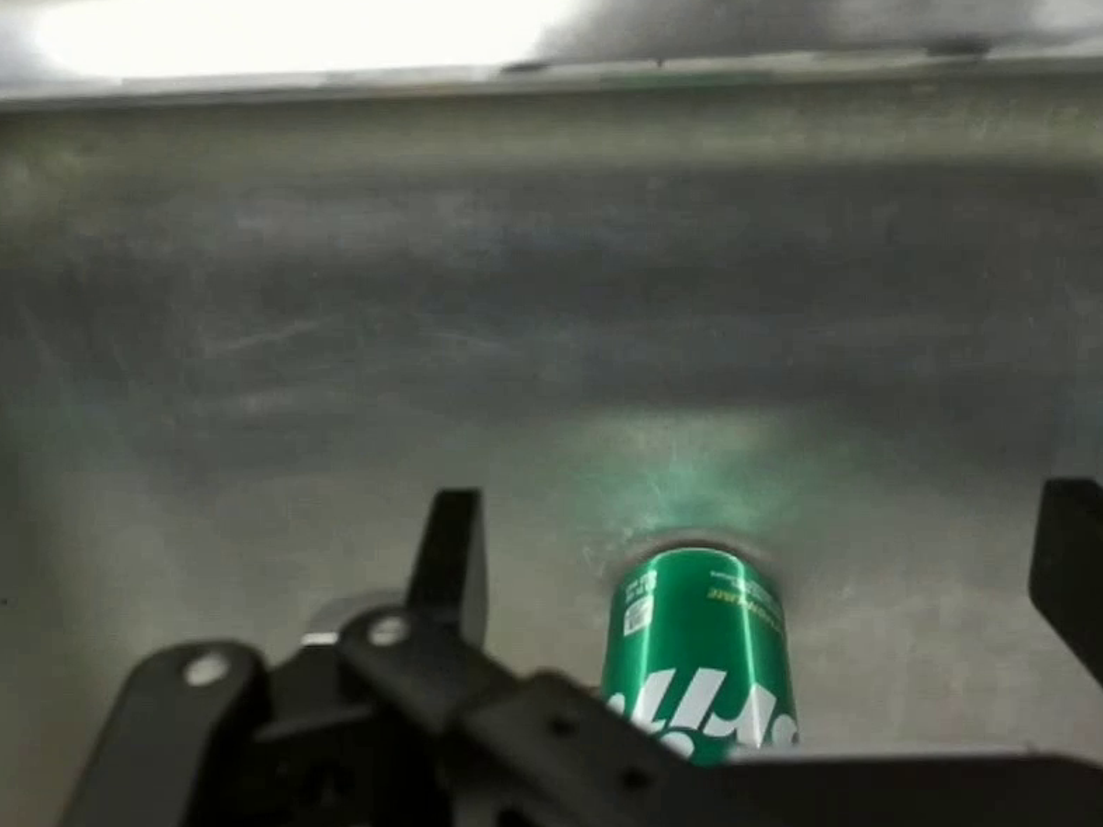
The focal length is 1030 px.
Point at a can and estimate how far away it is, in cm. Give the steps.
Location: (705, 659)
Endpoints: (603, 666), (787, 643)
Apparent span = √((787 − 603)² + (666 − 643)²) = 185 px
Physical span ≈ 5.0 cm
Distance from the camera = focal length × physical span ÷ apparent span = 1030 × 5.0 ÷ 185 = 27.8 cm
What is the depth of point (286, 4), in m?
0.171
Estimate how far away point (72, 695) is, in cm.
32.8
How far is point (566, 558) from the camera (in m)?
0.321
